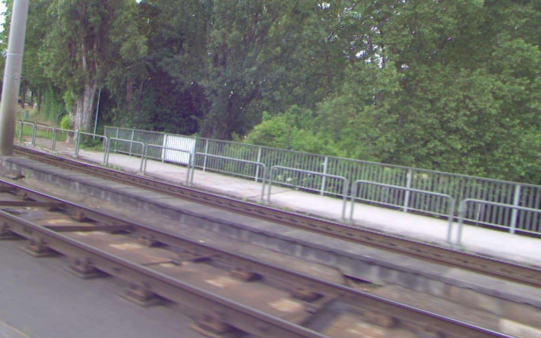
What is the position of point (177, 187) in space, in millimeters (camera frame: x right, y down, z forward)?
(-2286, 430, 11180)

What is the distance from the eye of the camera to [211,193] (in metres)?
10.5

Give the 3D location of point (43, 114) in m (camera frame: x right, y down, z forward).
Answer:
(-23.70, -5.47, 46.18)

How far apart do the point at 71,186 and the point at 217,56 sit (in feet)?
63.4

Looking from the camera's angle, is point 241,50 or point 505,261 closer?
point 505,261

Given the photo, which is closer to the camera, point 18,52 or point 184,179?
point 18,52

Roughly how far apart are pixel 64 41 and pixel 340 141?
1555cm

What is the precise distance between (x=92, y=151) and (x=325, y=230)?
52.7 ft

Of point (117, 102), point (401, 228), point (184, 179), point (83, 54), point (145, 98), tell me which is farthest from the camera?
point (117, 102)

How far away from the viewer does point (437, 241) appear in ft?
31.2

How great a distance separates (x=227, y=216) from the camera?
22.3ft

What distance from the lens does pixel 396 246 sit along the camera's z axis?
8236 millimetres

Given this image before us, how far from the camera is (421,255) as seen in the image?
257 inches

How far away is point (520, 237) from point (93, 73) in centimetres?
2097

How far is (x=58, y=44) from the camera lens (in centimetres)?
2230

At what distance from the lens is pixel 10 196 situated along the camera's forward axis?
294 inches

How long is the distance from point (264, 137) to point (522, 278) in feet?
35.5

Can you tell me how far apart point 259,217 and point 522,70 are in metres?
24.9

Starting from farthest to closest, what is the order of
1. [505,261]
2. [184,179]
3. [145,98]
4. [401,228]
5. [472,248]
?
[145,98], [184,179], [401,228], [472,248], [505,261]

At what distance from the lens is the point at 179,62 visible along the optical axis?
87.0ft

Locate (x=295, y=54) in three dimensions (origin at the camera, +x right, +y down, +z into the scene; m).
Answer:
(1.55, -7.02, 29.18)

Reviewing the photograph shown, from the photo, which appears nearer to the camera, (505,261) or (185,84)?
(505,261)

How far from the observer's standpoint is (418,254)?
312 inches
